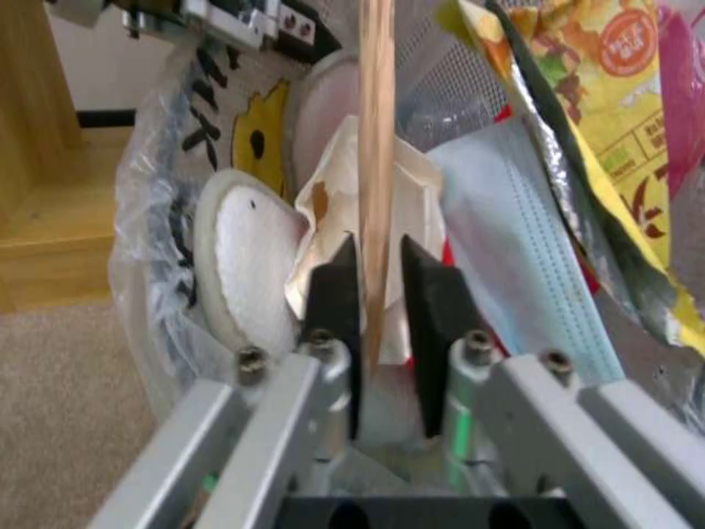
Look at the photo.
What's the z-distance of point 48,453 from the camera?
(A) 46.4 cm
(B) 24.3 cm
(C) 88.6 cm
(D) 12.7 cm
(A)
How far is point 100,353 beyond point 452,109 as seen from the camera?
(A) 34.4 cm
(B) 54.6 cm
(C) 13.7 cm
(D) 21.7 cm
(A)
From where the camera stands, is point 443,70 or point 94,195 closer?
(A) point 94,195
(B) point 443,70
(B)
